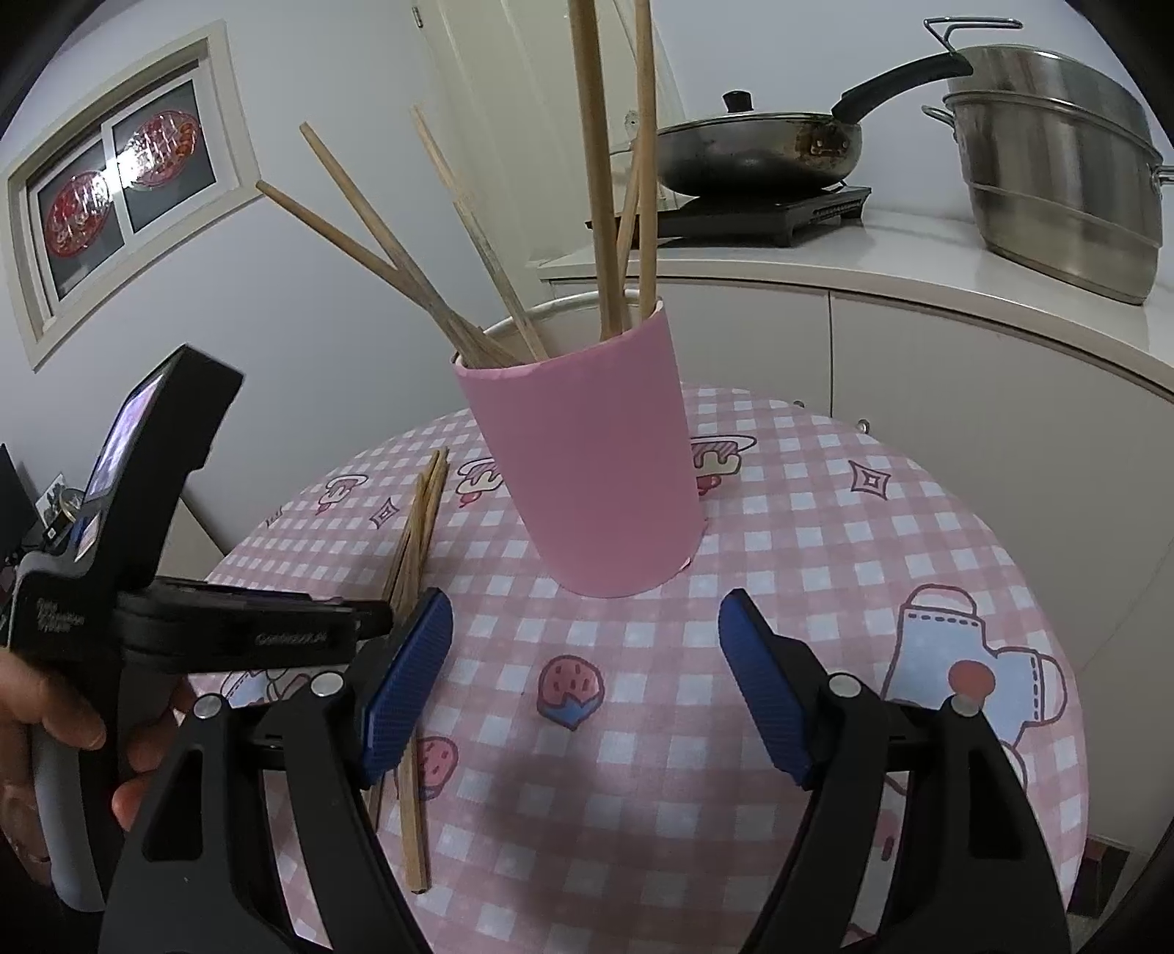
Measured across, the pink cup comes to 7.1 centimetres.
The camera's distance to the wok comes out to 37.5 centimetres.
